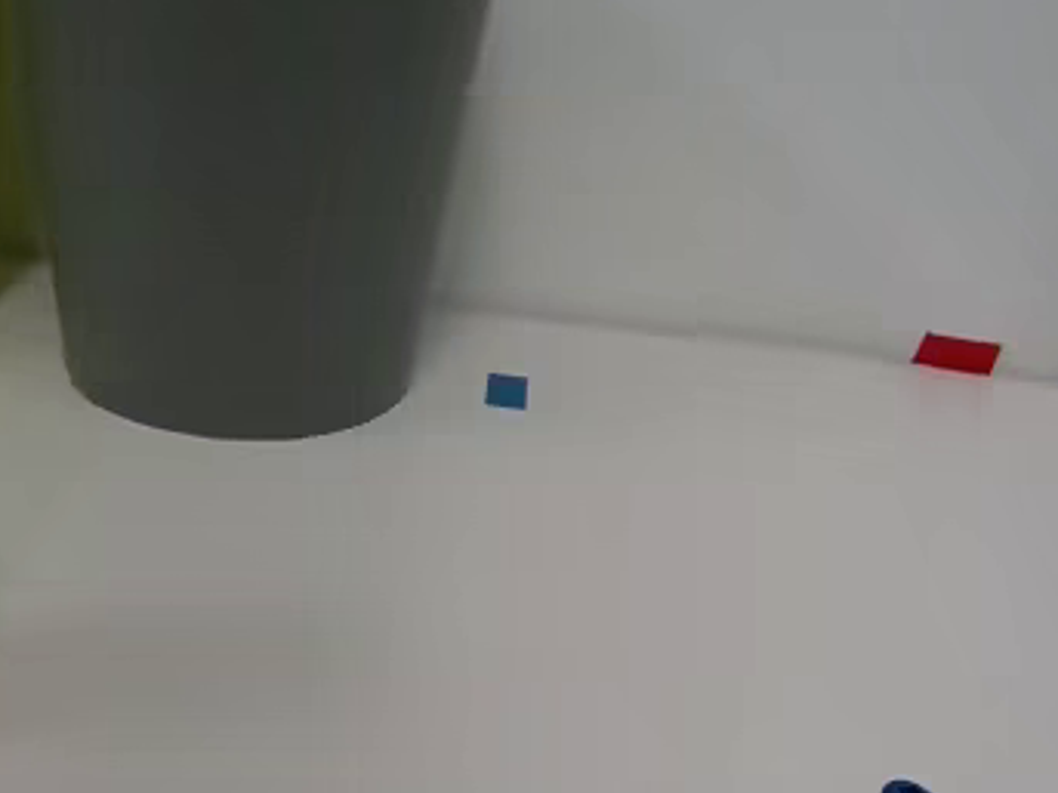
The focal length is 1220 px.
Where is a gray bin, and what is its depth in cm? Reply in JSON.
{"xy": [239, 103], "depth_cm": 42.2}
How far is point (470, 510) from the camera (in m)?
0.463
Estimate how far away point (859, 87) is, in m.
0.598
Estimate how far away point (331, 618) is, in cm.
38.9
